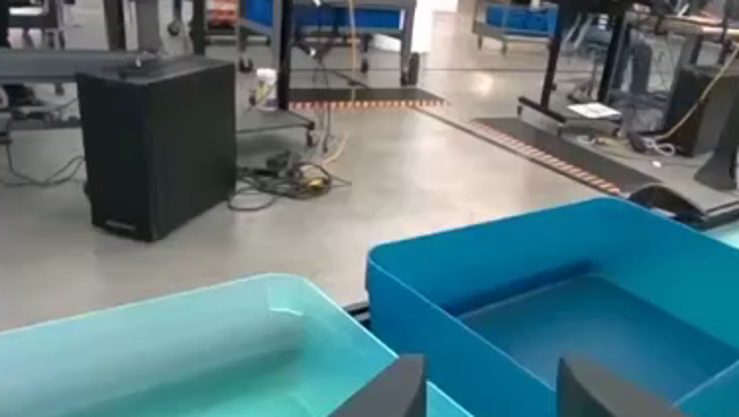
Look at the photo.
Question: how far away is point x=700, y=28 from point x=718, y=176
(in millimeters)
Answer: 1008 mm

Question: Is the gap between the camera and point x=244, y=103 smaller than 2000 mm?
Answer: no

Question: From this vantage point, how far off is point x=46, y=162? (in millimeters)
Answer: 3018 mm

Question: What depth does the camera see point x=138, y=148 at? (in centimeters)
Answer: 223.1 cm

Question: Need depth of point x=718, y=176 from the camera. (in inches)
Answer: 141.2 in

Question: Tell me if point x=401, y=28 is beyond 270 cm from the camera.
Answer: yes

